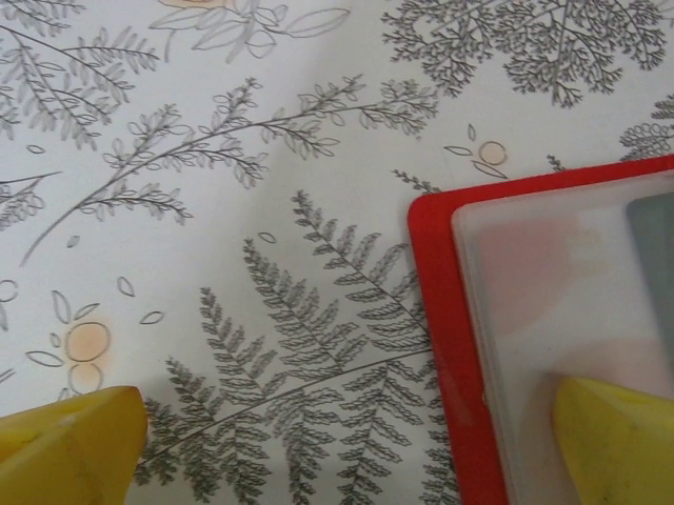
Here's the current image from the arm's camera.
Find the distance between pixel x=266, y=319 and the camera. Answer: 11.2 centimeters
What's the distance from my viewpoint to pixel x=542, y=362? Answer: 10.1 centimeters
Looking at this photo, what's the depth of pixel x=317, y=408? Answer: 10.6 centimeters
Check: pixel x=508, y=135 nearer than 20 centimeters to camera? Answer: yep
does pixel x=47, y=249 sit further than 7 centimeters away from the lens Answer: yep
Is pixel x=88, y=423 farther from the camera than pixel x=479, y=234, or is it the other way around? Answer: pixel x=479, y=234
